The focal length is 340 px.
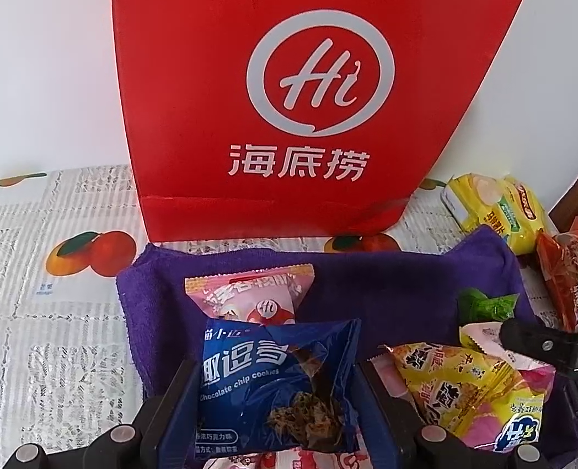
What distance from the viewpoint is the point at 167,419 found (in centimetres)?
7.3

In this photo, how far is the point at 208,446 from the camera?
94mm

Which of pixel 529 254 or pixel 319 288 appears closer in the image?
pixel 319 288

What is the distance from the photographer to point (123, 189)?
30.4 cm

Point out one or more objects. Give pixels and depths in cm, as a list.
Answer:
- red paper bag (309,81): 17.4 cm
- tablecloth (6,318): 19.1 cm
- purple towel-lined tray (337,280): 24.9 cm
- blue chocolate chip cookie packet (276,387): 10.5 cm

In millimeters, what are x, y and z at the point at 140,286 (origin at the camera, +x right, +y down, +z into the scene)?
(-95, 31, 200)

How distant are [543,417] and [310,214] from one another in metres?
0.28

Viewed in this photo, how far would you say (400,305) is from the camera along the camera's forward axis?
26.3 cm

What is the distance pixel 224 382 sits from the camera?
10.3 cm

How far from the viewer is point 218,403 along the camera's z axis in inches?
3.92

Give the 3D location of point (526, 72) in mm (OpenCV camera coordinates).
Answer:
(283, -207, 299)

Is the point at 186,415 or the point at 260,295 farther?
the point at 260,295

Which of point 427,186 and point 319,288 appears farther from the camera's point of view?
point 427,186

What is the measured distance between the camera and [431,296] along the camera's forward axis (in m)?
0.27

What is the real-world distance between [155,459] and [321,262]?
0.19 meters

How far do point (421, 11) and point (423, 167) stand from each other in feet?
0.42

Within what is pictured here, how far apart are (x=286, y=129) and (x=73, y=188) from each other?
0.24 m

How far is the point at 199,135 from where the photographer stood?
0.19 metres
